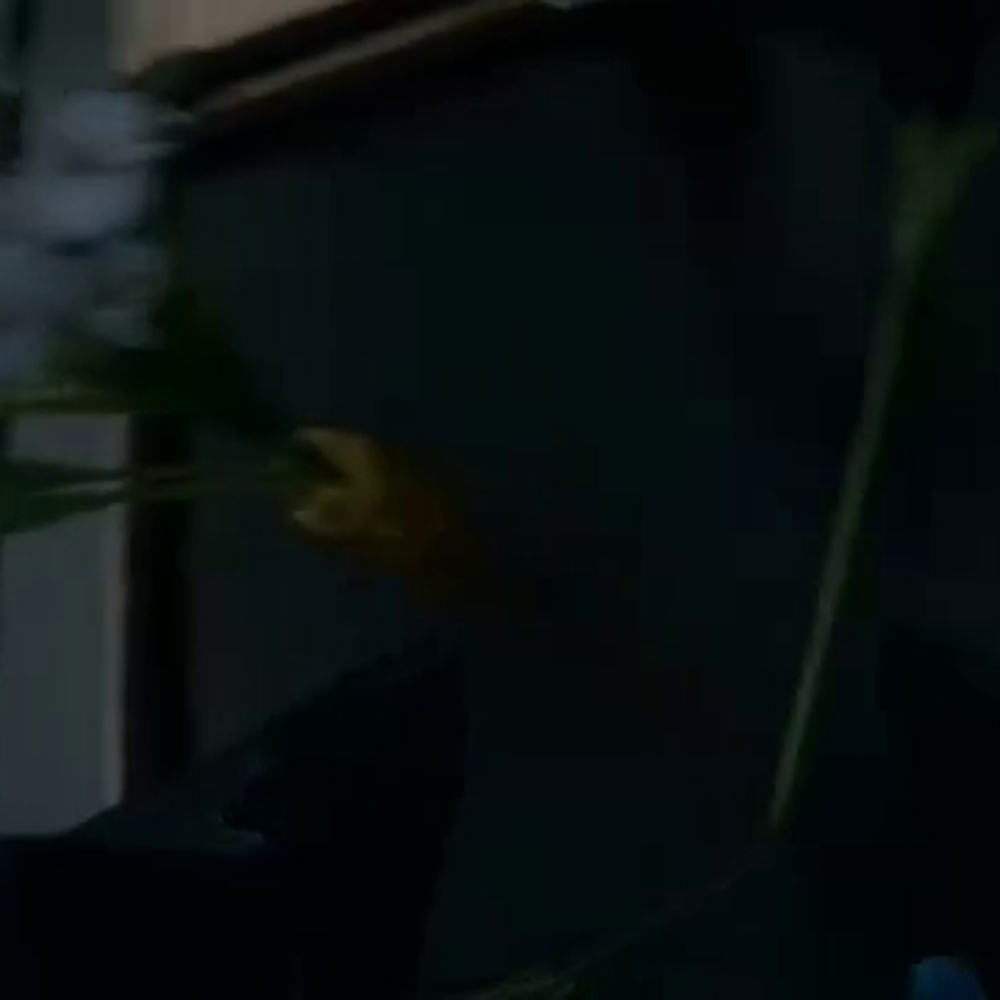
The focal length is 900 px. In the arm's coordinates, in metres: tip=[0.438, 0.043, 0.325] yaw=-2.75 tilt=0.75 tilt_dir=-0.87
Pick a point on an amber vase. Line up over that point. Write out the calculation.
Amber vase: at (370, 506)
Spot straight below the gripper: (824, 798)
Offset right in the picture ≈ -0.185 m
Offset up in the picture ≈ 0.124 m
Picture right, in the arm's axes = (cos(yaw), sin(yaw)) = (cos(-2.75), sin(-2.75)) = (-0.924, -0.382)
Picture up, in the arm's axes = (-sin(yaw), cos(yaw)) = (0.382, -0.924)
Move = offset right × picture right + offset up × picture up = -0.185 × (-0.924, -0.382) + 0.124 × (0.382, -0.924) = (0.218, -0.044) m
Target = tip + move = (0.438, 0.043) + (0.218, -0.044) = (0.656, -0.001) m
Distance to move = √(0.218² + (-0.044)²) = 0.222 m
Lined up before the move (within 0.02 m)? 0.222 ≥ 0.02, so no
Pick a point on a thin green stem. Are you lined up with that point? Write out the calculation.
Thin green stem: at (845, 556)
Spot straight below the gripper: (824, 798)
Offset right in the picture ≈ 0.019 m
Offset up in the picture ≈ 0.108 m
Picture right, in the arm's axes = (cos(yaw), sin(yaw)) = (cos(-2.75), sin(-2.75)) = (-0.924, -0.382)
Picture up, in the arm's axes = (-sin(yaw), cos(yaw)) = (0.382, -0.924)
Move = offset right × picture right + offset up × picture up = 0.019 × (-0.924, -0.382) + 0.108 × (0.382, -0.924) = (0.024, -0.107) m
Target = tip + move = (0.438, 0.043) + (0.024, -0.107) = (0.462, -0.064) m
Distance to move = √(0.024² + (-0.107)²) = 0.110 m
Lined up (within 0.02 m)? 0.110 ≥ 0.02, so no
